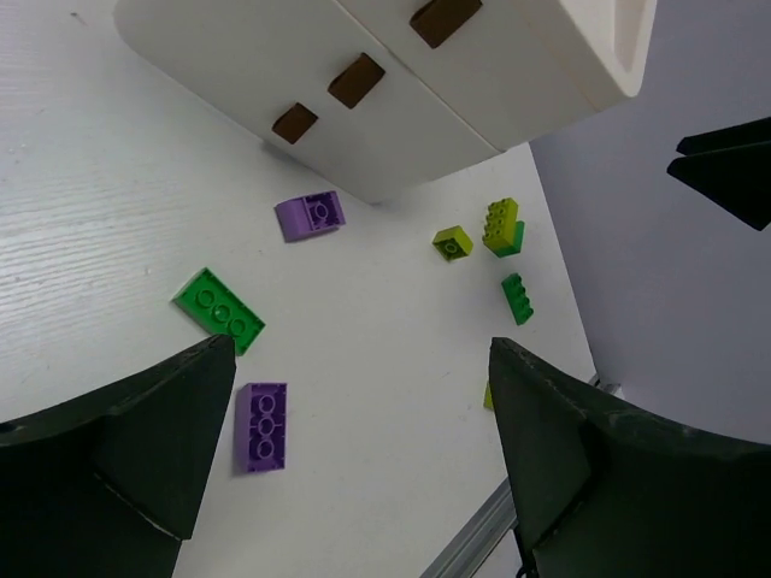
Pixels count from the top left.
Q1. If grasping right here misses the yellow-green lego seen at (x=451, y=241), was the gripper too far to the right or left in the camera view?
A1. left

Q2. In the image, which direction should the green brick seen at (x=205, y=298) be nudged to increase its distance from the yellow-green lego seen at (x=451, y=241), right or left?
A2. left

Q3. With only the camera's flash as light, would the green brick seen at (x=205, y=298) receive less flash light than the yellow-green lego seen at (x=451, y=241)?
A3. no

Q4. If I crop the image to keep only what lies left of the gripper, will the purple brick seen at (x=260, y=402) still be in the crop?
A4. yes

